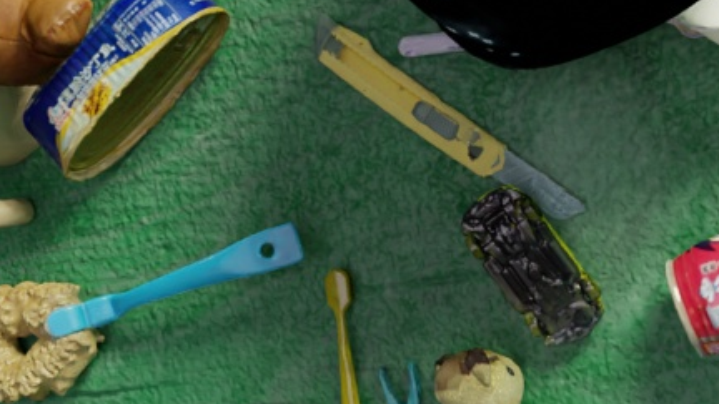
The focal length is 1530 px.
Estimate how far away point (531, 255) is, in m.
0.902
